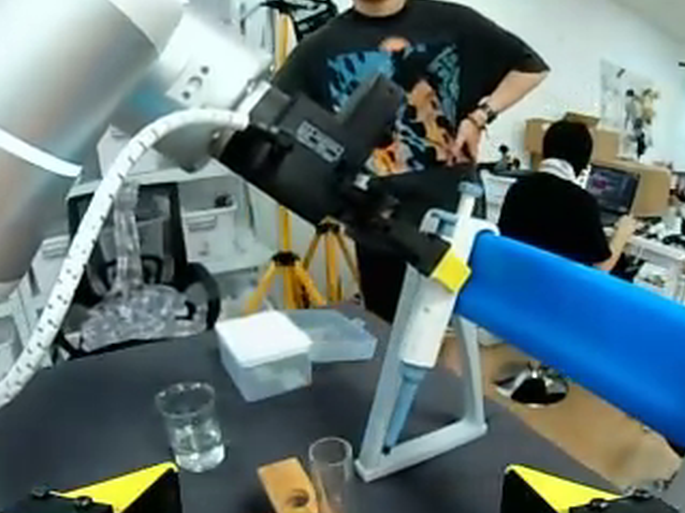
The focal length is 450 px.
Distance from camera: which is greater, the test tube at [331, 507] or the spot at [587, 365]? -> The spot at [587, 365]
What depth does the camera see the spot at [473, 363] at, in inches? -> 18.0 inches
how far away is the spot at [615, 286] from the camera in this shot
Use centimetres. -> 23.6 centimetres
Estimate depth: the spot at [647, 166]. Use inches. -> 119.3 inches
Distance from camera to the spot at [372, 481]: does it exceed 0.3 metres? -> Yep
